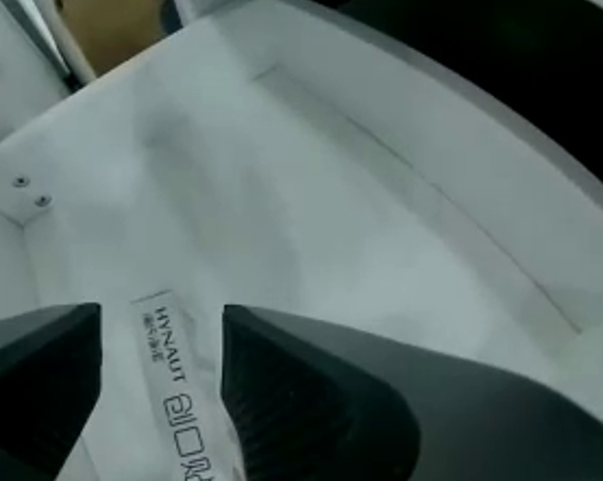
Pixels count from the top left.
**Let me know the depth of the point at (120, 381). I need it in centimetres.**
About 19.1 centimetres

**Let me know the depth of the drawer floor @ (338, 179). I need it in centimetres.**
About 23.4 centimetres

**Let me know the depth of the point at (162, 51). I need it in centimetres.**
About 19.5 centimetres

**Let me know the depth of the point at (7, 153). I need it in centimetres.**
About 16.6 centimetres

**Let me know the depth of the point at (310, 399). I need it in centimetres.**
About 7.3 centimetres

